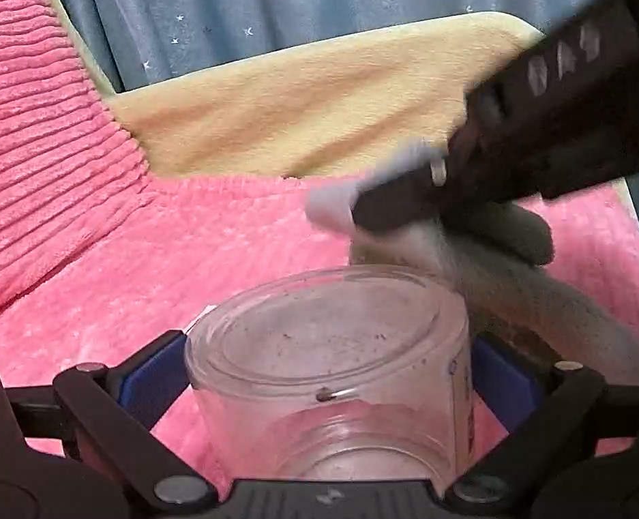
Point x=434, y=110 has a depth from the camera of 0.56 m.
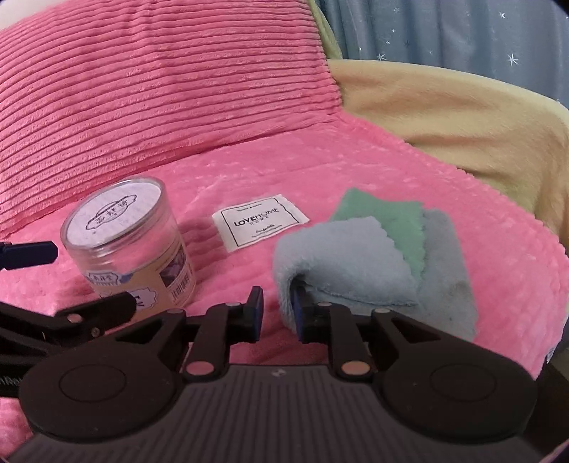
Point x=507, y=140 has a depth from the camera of 0.30 m.
